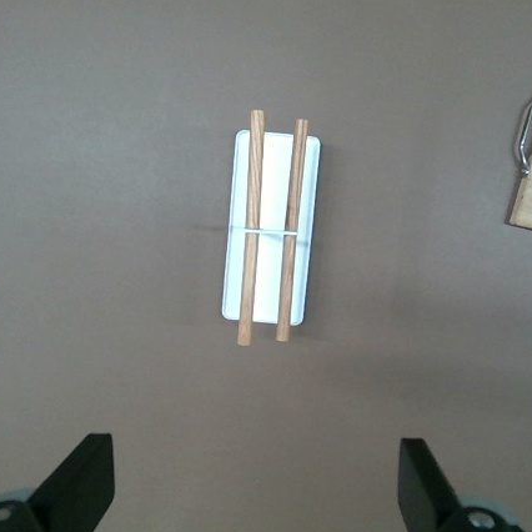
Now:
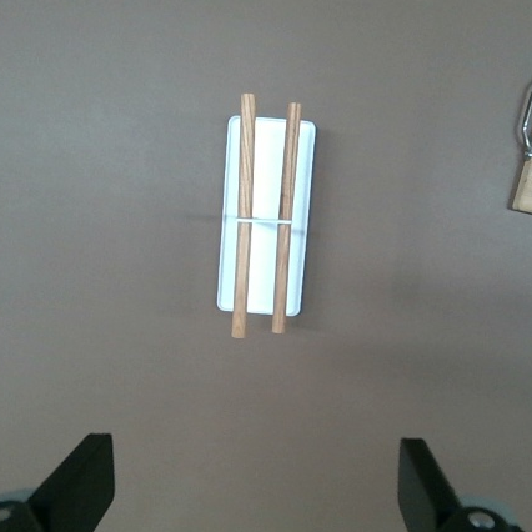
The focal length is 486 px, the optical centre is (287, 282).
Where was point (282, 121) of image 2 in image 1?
[289, 136]
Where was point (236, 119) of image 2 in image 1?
[245, 133]
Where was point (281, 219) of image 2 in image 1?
[287, 230]
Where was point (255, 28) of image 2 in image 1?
[263, 47]
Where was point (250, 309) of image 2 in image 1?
[255, 317]
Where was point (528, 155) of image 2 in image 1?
[525, 172]
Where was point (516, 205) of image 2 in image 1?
[513, 220]
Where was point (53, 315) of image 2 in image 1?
[60, 321]
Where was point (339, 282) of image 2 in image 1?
[341, 293]
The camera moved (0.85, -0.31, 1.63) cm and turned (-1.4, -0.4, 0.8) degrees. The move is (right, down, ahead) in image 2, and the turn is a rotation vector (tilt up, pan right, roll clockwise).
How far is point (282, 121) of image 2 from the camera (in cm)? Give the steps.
Same point in image 1: (289, 136)
Lens distortion: small
Without the rotation = (289, 136) rotated by (1.4, 0.4, -0.8) degrees = (290, 123)
Shift in x = 290 − 282 = 8 px, too small to triangulate
Depth by eye ≈ 56.9 cm
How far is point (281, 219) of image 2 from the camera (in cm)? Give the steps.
Same point in image 1: (287, 230)
Lens distortion: small
Without the rotation = (287, 230) rotated by (1.4, 0.4, -0.8) degrees = (290, 218)
Shift in x = 290 − 281 = 9 px, too small to triangulate
Depth by eye ≈ 50.7 cm
